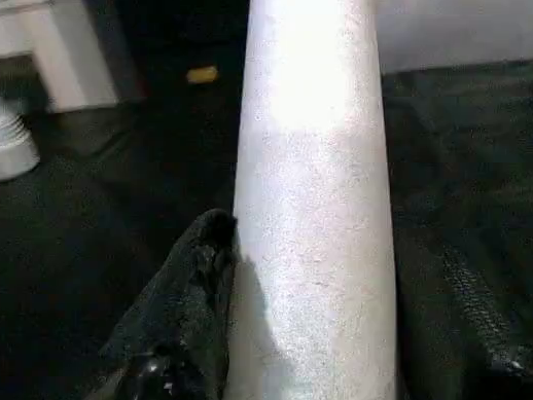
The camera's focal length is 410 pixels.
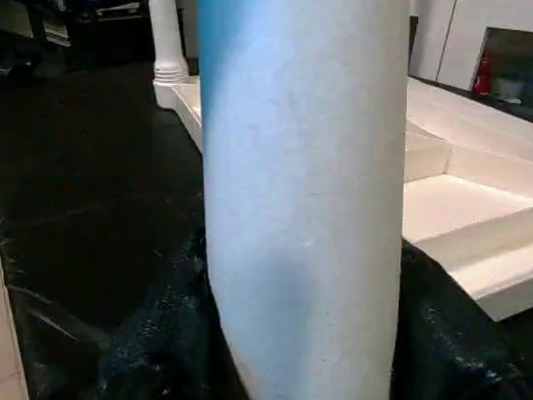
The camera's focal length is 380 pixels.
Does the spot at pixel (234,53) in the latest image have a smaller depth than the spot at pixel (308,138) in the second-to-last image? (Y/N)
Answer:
Y
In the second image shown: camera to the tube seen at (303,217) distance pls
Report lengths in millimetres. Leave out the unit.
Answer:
63
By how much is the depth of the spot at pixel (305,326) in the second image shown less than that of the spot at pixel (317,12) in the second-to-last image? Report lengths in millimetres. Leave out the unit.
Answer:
42
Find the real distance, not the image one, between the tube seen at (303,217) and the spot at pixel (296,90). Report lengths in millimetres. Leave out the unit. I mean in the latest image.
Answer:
20
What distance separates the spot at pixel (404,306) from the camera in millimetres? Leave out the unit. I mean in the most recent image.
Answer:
76
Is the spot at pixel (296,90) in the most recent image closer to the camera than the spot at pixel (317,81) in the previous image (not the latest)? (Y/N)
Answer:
Y
